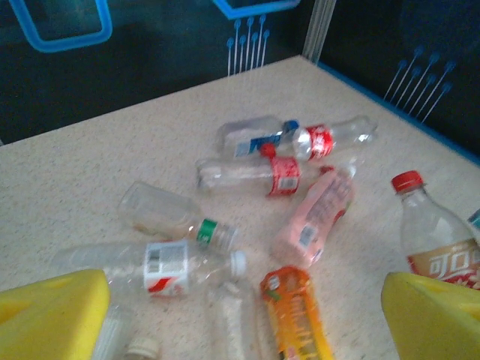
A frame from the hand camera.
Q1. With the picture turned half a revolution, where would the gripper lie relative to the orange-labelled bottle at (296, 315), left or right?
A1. Right.

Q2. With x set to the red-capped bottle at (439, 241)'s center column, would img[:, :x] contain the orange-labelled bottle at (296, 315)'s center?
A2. Yes.

